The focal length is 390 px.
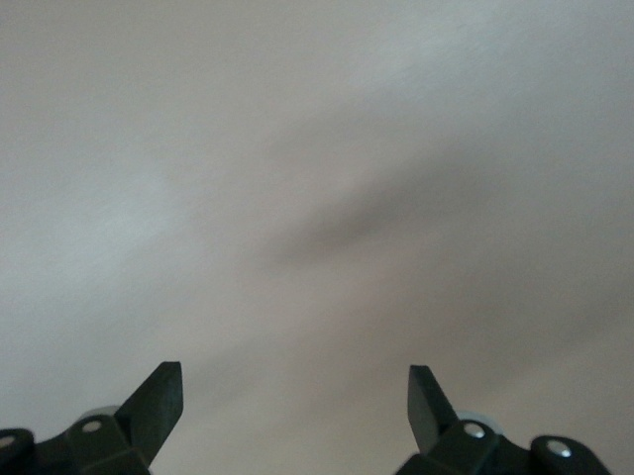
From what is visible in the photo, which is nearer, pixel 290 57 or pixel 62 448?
pixel 62 448

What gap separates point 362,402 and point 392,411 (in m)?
0.031

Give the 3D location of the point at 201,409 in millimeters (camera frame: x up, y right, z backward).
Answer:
(-143, -101, -327)

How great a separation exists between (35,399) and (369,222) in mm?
308

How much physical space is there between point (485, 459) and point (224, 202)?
250mm

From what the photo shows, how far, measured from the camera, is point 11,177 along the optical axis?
0.914 feet

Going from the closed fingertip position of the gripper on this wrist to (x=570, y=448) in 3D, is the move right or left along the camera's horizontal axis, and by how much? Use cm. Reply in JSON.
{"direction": "right", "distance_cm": 7.2}

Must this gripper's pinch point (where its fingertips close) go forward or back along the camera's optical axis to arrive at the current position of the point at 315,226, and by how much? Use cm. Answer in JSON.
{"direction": "forward", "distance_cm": 14.6}

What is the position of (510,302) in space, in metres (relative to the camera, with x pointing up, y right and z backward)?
(-0.054, 0.170, -0.341)

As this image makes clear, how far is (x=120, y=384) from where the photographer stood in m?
0.315

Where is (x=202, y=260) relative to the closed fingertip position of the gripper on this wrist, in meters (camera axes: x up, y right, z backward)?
(0.047, -0.083, -0.140)

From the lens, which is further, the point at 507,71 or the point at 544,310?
the point at 544,310

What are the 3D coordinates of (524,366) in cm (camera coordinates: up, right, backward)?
(-11.6, 19.0, -35.5)

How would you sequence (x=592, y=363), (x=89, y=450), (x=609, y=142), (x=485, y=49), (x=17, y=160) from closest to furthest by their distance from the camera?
(x=89, y=450) → (x=17, y=160) → (x=485, y=49) → (x=609, y=142) → (x=592, y=363)

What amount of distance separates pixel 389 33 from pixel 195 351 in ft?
0.971

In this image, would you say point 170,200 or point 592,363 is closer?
point 170,200

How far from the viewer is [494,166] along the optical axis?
318 millimetres

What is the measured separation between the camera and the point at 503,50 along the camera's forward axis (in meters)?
0.302

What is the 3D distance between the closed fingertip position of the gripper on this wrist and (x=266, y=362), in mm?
170

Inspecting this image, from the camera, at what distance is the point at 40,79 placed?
0.270m

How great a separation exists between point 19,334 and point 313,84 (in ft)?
0.986

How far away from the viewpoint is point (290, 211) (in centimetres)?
30.6

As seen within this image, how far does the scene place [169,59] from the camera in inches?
10.90

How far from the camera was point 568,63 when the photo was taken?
0.309 meters

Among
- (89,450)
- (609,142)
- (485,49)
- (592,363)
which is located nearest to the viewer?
(89,450)

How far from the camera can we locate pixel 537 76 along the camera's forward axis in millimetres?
308
